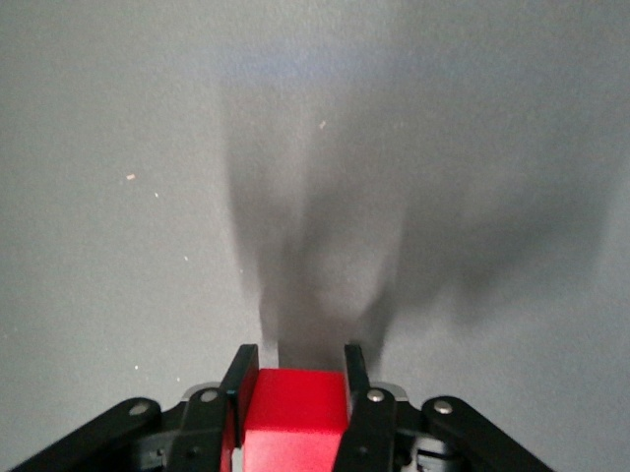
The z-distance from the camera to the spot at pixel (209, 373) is 0.18 m.
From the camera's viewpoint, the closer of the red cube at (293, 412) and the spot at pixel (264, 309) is the red cube at (293, 412).
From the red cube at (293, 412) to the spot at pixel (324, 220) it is 0.07 m.
